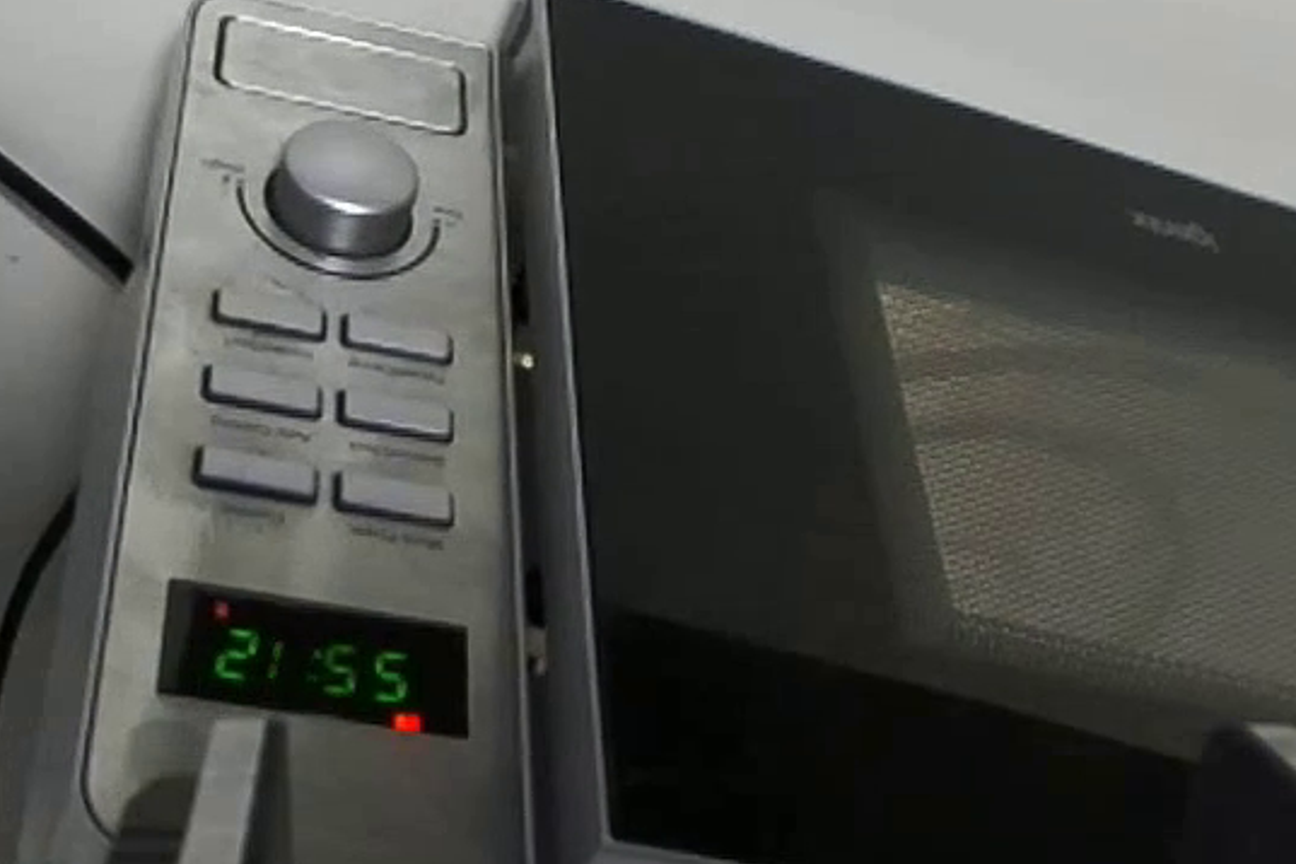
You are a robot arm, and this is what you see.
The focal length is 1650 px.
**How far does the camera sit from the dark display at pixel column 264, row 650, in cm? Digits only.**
28.9

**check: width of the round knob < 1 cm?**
Nope

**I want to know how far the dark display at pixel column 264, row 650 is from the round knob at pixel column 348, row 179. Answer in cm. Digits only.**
11.7

